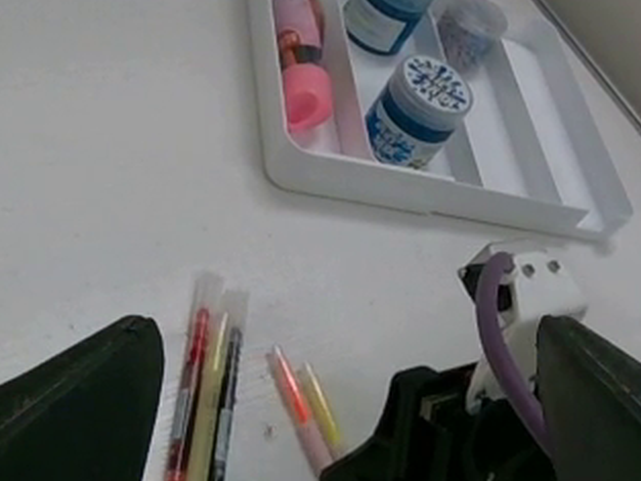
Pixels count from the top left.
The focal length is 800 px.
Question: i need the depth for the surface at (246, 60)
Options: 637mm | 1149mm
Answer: 637mm

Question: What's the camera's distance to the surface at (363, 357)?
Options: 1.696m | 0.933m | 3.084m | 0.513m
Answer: 0.513m

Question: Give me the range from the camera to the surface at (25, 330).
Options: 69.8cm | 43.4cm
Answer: 43.4cm

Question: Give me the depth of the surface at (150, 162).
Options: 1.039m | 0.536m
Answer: 0.536m

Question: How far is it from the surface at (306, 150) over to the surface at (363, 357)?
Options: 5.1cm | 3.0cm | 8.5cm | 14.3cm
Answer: 14.3cm

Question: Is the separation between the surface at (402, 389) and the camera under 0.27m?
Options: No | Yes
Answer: No

